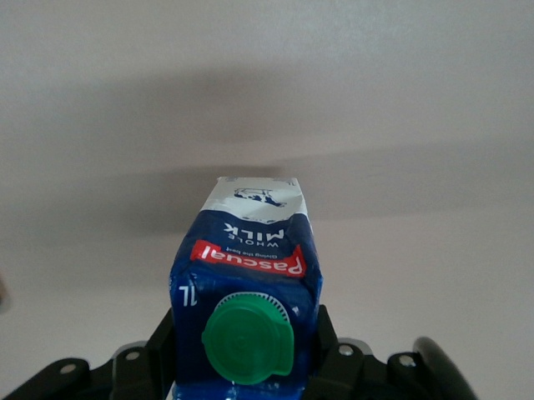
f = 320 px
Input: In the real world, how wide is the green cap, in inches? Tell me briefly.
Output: Something like 1.3 in.
